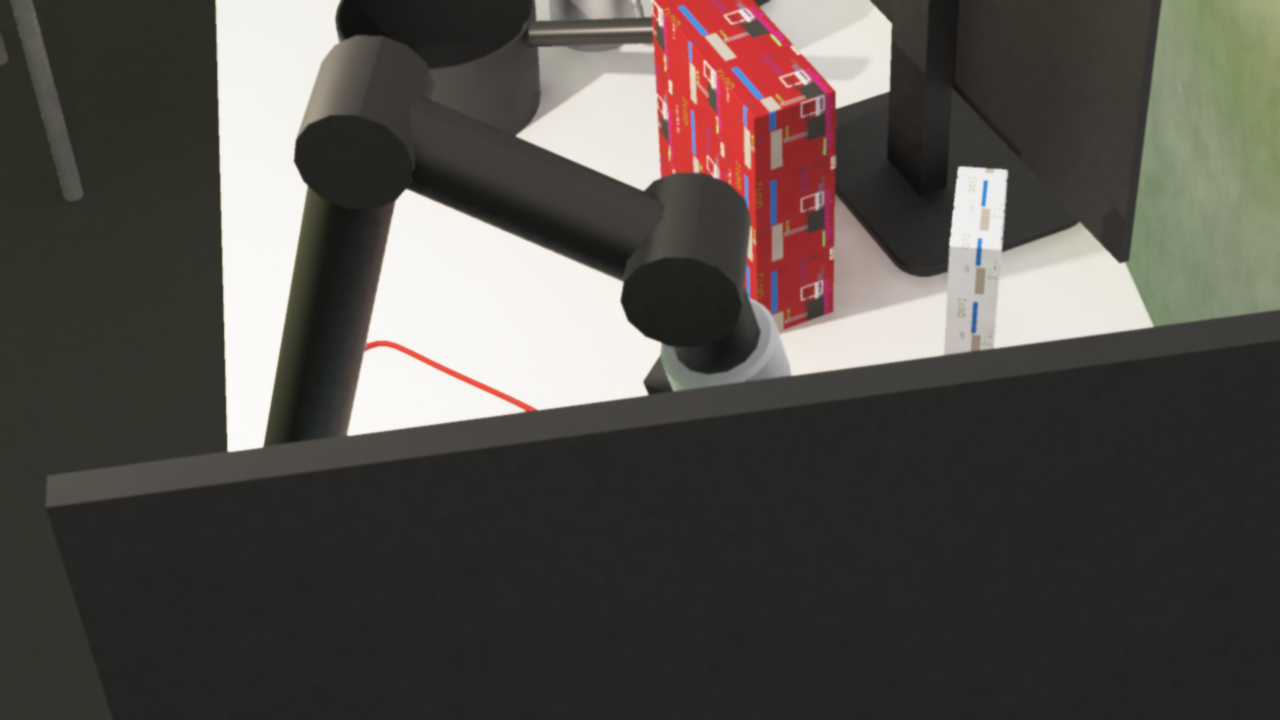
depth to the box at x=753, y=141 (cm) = 171
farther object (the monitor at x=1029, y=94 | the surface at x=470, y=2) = surface at x=470, y=2
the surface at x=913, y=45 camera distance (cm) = 186
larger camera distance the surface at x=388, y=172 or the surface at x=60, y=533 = surface at x=388, y=172
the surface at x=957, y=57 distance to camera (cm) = 185
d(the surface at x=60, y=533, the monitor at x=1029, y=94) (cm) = 92
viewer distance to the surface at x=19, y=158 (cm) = 351
